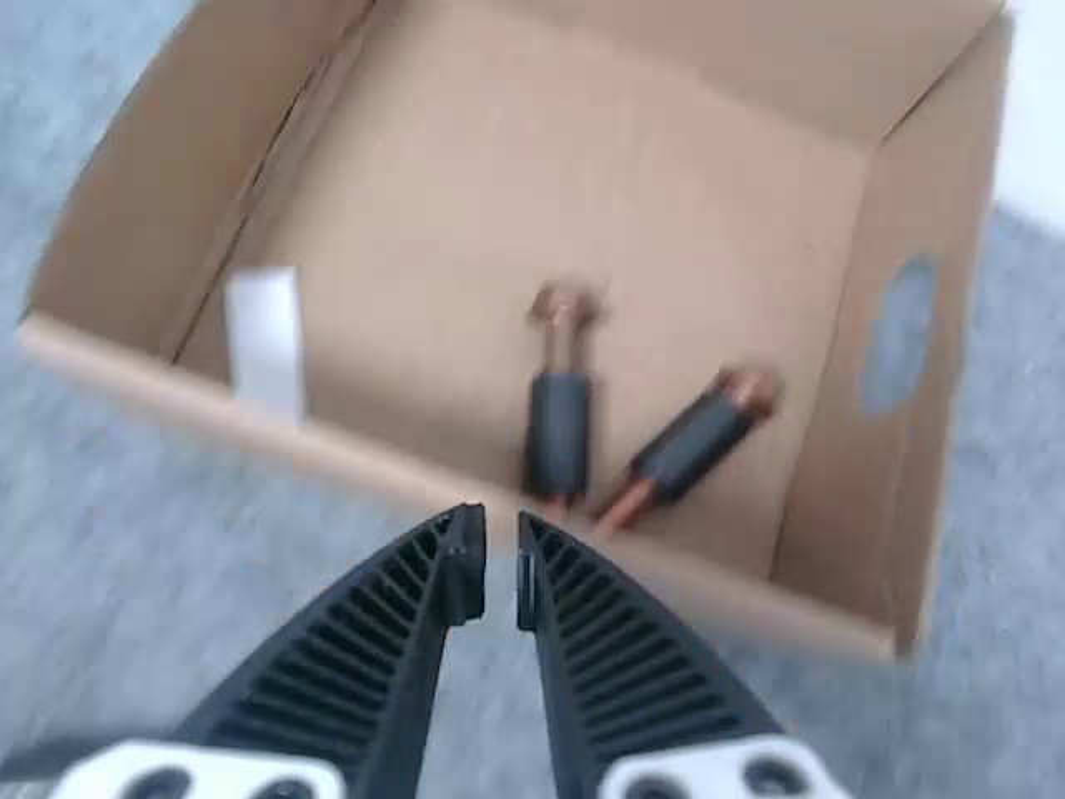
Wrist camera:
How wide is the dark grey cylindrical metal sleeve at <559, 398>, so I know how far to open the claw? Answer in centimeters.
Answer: 1.8 centimeters.
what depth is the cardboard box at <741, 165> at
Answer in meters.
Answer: 0.260 meters.
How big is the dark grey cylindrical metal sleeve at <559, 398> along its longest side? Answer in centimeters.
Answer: 3.4 centimeters.
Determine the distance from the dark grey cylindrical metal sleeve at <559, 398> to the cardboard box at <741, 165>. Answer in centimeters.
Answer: 11.4 centimeters.
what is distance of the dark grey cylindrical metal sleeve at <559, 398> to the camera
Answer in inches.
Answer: 8.2 inches.
